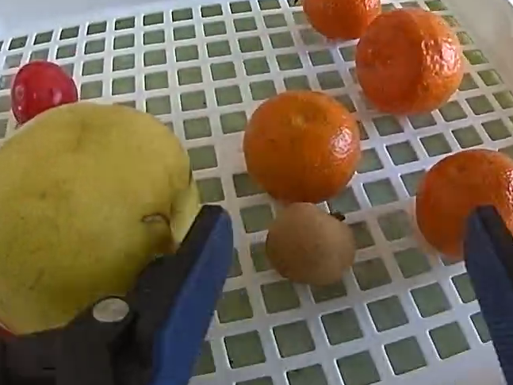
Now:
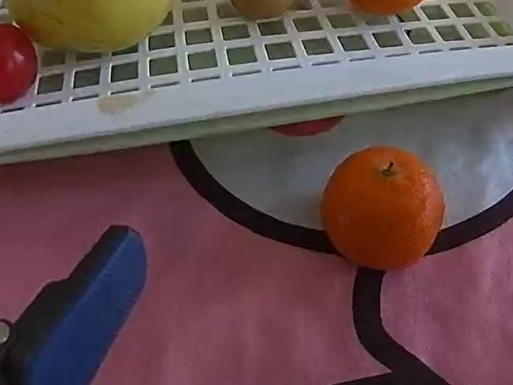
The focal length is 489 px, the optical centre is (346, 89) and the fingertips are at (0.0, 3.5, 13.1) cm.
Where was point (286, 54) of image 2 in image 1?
[349, 331]
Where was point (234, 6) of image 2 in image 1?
[276, 265]
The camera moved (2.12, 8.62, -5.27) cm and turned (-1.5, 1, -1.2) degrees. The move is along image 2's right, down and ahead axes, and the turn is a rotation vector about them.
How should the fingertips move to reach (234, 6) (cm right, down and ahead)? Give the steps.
Match in image 1: (276, 265)
Lens distortion: small
Corrected for the turn = (276, 265) rotated by (1.5, -1, 1.2) degrees = (264, 250)
Parallax in y = 250 - 6 = 244 px
Pixels from centre = 250 - 89 = 161 px
Depth = (focal length * move down - pixels from centre * move ahead) / parallax = (489 * 8.62 - 161 * (-5.27)) / 244 = (4215.18 - (-848.47)) / 244 = 5063.65 / 244 = 20.8 cm
Right of the camera: about -4.9 cm
Down from the camera: about -3.6 cm
Offset = (right, down, depth) - fingertips = (-4.9, -3.6, 20.8) - (0.0, 3.5, 13.1) = (-4.9, -7.1, 7.7) cm
Between the fingers? no
